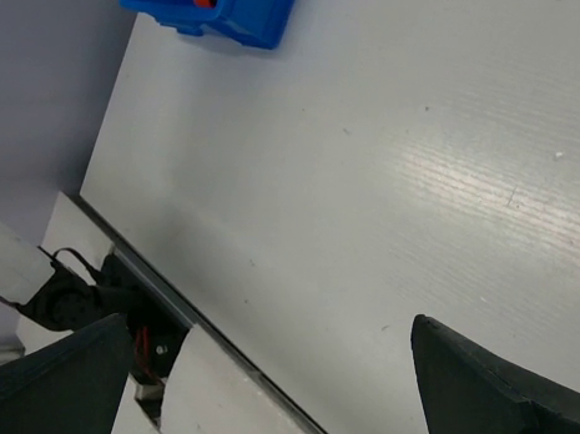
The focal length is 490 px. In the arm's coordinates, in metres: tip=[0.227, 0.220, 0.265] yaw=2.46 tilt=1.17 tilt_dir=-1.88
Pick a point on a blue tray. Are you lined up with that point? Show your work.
Blue tray: at (251, 10)
Spot straight below the gripper: (517, 333)
Gap right in the picture ≈ -0.199 m
Gap up in the picture ≈ 0.304 m
Picture right, in the arm's axes = (cos(yaw), sin(yaw)) = (cos(2.46), sin(2.46)) = (-0.777, 0.630)
Picture up, in the arm's axes = (-sin(yaw), cos(yaw)) = (-0.630, -0.777)
Move = gap right × picture right + gap up × picture up = -0.199 × (-0.777, 0.630) + 0.304 × (-0.630, -0.777) = (-0.037, -0.362) m
Target = tip + move = (0.227, 0.220) + (-0.037, -0.362) = (0.190, -0.142) m
Length of the move = √((-0.037)² + (-0.362)²) = 0.364 m
Lined up (within 0.02 m)? 0.364 ≥ 0.02, so no
